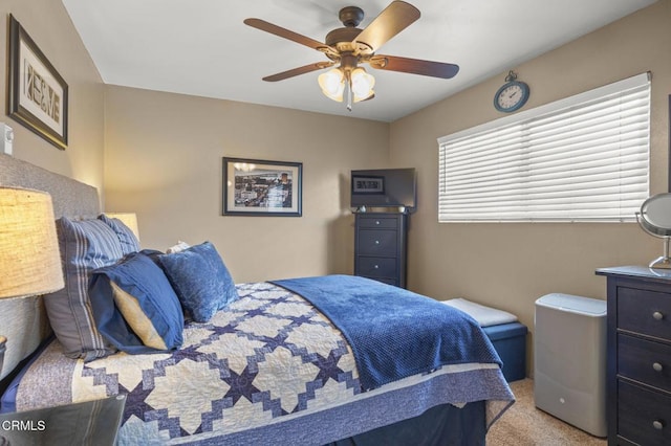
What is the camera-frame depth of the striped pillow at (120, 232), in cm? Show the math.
Edges: (103, 213), (131, 253)
Physical size across the view ≈ 27.1 cm
Size in the image = √((131 − 103)² + (253 − 213)²) = 49 px
Focal length ≈ 350 px
Depth = focal length × physical size ÷ size in the image = 350 × 27.1 ÷ 49 = 193.6 cm
